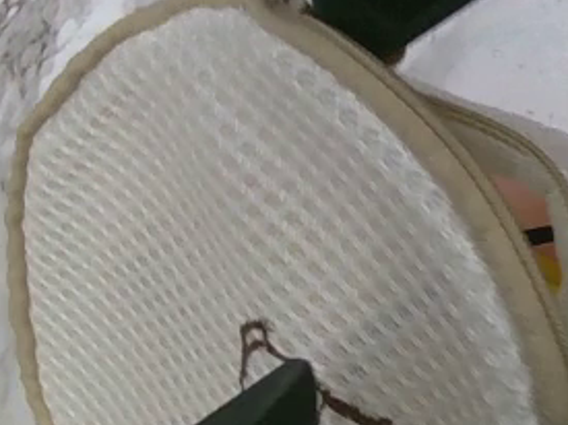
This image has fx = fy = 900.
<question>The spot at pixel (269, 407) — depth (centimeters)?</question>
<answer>11.3</answer>
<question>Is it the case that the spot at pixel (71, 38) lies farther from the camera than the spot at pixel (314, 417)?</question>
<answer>yes</answer>
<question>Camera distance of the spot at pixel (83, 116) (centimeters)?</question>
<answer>19.1</answer>
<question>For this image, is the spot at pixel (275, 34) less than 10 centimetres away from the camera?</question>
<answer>no</answer>
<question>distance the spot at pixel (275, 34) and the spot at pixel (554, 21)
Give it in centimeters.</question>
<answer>23.2</answer>
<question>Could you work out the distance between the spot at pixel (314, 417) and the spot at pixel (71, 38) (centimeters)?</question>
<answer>33.0</answer>
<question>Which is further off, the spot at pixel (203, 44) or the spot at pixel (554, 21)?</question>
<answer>spot at pixel (554, 21)</answer>
